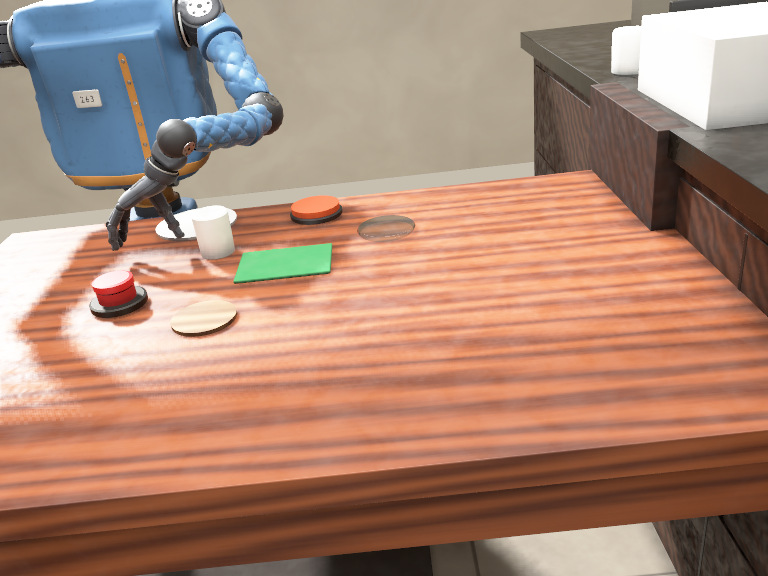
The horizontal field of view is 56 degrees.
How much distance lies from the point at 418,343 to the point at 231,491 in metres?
0.361

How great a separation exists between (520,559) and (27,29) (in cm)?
167.1

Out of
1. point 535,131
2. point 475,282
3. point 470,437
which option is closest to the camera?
point 470,437

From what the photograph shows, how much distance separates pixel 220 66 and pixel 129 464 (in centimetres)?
104.0

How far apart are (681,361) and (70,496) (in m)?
0.791

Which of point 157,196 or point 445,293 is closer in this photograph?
point 445,293

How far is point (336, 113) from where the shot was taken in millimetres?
3904

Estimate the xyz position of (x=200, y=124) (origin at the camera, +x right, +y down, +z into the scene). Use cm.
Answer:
(-35.0, -31.1, 136.2)

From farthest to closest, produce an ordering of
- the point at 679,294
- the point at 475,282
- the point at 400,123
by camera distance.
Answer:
the point at 400,123, the point at 475,282, the point at 679,294

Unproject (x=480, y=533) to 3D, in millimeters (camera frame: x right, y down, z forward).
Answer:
(123, 312, 908)

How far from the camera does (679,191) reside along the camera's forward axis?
1.294 metres

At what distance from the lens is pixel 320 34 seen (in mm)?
3715

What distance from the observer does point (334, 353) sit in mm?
1067

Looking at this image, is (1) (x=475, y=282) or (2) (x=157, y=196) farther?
(2) (x=157, y=196)

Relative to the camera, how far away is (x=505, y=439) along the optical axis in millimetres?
855

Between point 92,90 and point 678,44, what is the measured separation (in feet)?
4.254

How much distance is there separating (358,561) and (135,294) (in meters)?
0.816

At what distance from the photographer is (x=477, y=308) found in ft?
3.749

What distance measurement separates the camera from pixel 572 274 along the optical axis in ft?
3.978

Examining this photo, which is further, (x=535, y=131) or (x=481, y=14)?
(x=481, y=14)

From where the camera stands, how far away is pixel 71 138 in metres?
1.778

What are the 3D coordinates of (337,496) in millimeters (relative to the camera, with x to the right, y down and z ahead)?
(-55, 246, 845)

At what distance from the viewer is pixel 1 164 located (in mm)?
3963
